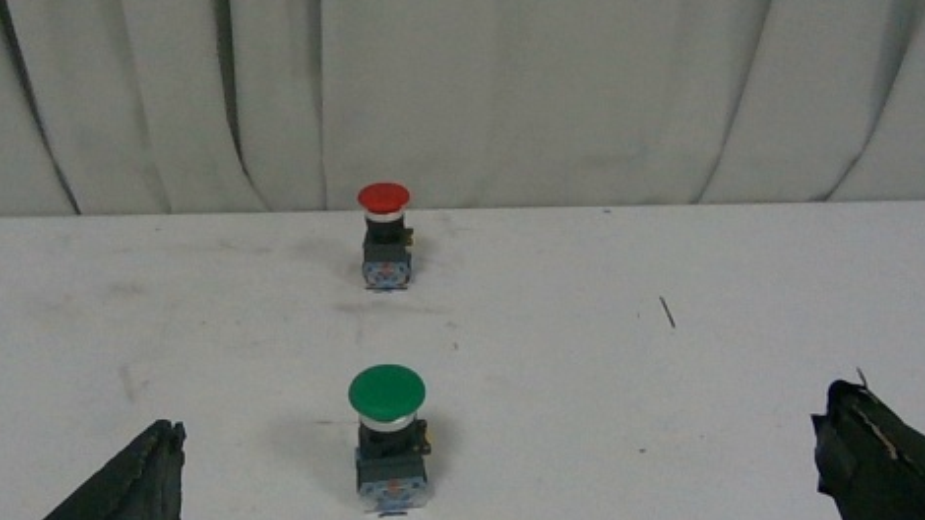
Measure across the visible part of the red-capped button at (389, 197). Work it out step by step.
Real size ≈ 3.7 cm
Edge pixels: (357, 197), (408, 197)
Size in pixels = 408 - 357 = 51 px
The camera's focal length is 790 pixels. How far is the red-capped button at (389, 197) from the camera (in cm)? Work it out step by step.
Distance from the camera = focal length × real size / size in pixels = 790 × 3.7 / 51 = 57.3 cm
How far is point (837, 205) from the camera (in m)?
0.70
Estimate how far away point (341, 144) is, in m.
0.66
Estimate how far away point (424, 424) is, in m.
0.42
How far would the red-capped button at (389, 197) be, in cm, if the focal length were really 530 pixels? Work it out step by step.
Distance from the camera = focal length × real size / size in pixels = 530 × 3.7 / 51 = 38.5 cm
